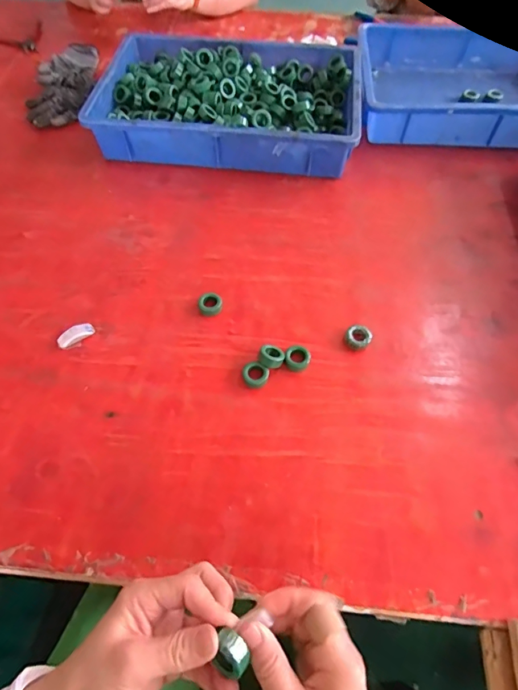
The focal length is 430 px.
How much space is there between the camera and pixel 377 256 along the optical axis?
0.609 metres

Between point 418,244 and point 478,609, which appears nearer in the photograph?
point 478,609

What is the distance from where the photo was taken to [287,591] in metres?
0.300

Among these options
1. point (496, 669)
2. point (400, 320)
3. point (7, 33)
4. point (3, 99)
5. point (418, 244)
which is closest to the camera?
point (496, 669)

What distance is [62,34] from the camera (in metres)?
0.984

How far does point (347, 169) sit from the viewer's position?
2.359 ft

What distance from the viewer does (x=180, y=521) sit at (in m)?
0.427

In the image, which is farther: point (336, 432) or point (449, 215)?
point (449, 215)

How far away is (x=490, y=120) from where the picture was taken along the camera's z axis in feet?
2.275

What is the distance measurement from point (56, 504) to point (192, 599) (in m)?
0.219

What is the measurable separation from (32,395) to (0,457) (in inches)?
2.97

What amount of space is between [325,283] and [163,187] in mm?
322

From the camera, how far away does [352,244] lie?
0.622 meters

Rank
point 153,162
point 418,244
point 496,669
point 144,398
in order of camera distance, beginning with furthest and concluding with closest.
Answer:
point 153,162, point 418,244, point 144,398, point 496,669

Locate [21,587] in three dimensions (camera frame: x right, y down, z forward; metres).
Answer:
(-0.465, 0.476, 0.834)

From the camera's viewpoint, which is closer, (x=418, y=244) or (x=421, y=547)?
(x=421, y=547)

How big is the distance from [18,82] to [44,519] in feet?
2.833

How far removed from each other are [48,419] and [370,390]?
0.374 m

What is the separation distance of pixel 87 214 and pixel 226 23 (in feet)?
2.200

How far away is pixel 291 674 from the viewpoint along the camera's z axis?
272 millimetres

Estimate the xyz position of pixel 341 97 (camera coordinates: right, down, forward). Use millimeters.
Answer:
(149, -445, 766)

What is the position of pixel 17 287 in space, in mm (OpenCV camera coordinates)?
(-337, -81, 595)

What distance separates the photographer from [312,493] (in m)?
0.440
